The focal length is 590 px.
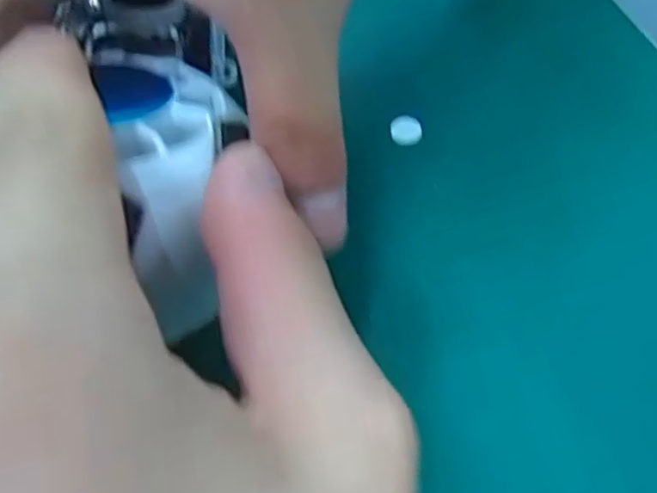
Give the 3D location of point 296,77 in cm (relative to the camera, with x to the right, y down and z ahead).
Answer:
(-0.6, -3.3, 11.4)

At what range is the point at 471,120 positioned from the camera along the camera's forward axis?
0.199m

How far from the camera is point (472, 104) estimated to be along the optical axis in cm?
20.1

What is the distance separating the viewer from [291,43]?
0.367 ft

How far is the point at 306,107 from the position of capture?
117 millimetres

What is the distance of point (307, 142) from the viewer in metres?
0.118

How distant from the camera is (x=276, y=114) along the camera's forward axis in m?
0.116

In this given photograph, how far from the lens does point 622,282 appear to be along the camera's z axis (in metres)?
0.182

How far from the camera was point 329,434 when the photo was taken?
8.1 centimetres

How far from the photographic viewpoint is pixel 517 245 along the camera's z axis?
0.190m
